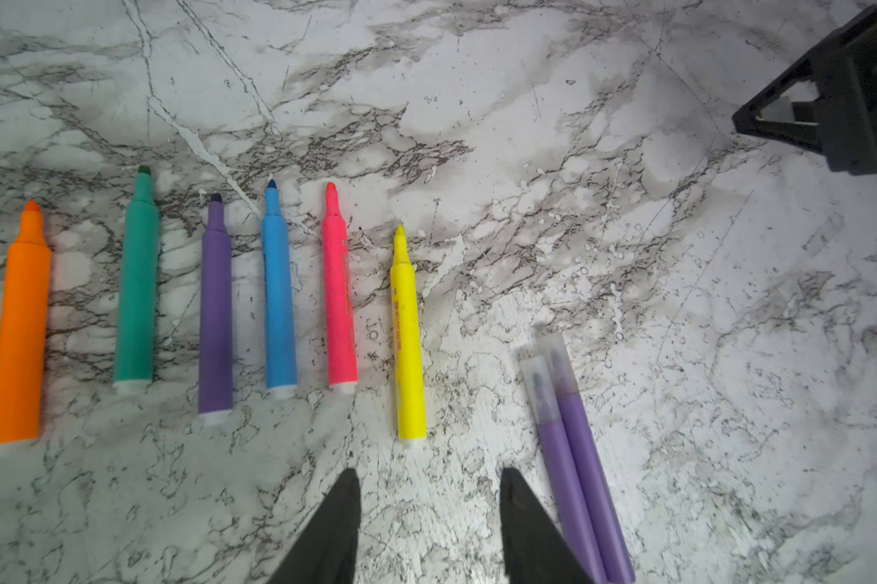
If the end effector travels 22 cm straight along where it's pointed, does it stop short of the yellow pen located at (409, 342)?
No
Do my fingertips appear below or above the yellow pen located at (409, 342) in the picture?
Below
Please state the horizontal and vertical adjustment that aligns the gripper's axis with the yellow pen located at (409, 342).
Left: 0.9 cm and down: 2.7 cm
